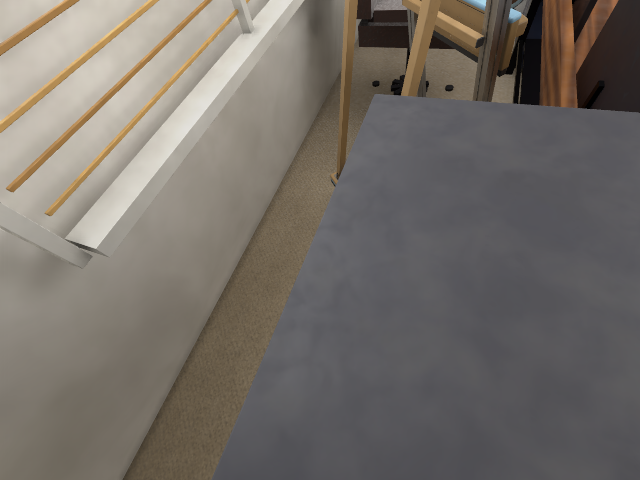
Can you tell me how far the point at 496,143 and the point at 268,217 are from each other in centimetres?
173.0

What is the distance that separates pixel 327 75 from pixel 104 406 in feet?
8.223

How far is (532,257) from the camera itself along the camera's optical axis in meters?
0.231

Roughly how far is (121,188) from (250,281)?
957 mm

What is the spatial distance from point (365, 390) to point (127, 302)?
1223mm

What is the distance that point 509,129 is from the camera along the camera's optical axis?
0.301 m

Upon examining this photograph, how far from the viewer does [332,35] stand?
2.350 m

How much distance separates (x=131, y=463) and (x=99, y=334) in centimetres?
72.6

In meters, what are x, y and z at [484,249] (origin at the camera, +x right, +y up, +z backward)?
(0.132, -0.008, -0.241)

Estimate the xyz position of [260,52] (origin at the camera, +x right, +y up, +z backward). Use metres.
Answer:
(-0.240, 0.756, -1.213)

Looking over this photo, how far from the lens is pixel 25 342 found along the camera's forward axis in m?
0.861

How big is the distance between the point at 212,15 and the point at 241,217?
936mm

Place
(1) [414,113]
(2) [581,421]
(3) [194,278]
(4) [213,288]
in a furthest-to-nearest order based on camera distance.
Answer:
(4) [213,288], (3) [194,278], (1) [414,113], (2) [581,421]

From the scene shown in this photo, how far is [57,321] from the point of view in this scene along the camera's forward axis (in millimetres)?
928

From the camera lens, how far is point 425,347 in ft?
0.691

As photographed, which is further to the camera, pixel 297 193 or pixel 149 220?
pixel 297 193

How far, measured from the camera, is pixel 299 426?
198 mm

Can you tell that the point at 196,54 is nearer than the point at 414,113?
No

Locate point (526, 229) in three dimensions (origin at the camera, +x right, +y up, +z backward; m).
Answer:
(0.167, 0.009, -0.244)

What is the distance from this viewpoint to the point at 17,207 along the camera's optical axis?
0.777 metres

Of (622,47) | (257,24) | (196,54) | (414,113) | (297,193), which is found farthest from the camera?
(297,193)

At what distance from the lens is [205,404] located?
1.427 meters

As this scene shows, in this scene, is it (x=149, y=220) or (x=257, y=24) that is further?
(x=257, y=24)
